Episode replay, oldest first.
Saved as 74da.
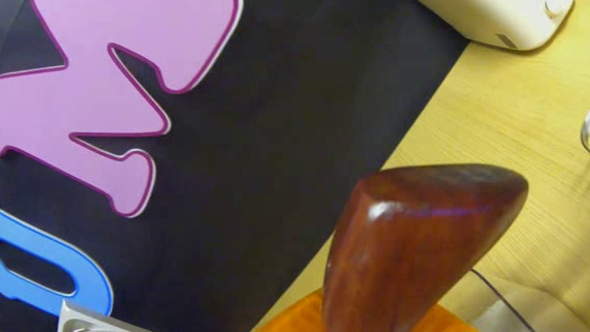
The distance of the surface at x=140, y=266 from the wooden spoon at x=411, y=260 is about 54.1 centimeters.
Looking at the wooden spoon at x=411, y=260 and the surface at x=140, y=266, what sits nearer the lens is the wooden spoon at x=411, y=260.
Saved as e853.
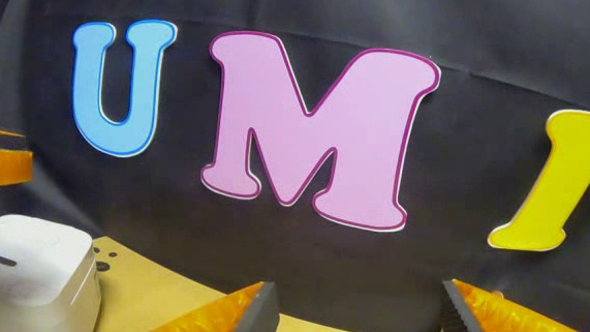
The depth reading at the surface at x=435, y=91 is 40.8 centimeters.
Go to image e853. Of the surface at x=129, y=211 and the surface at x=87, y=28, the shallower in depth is the surface at x=87, y=28.
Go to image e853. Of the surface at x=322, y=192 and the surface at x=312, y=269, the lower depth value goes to the surface at x=322, y=192.
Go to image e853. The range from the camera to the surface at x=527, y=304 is 46.3 centimeters.
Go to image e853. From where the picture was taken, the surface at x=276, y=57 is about 46.4 centimeters away.
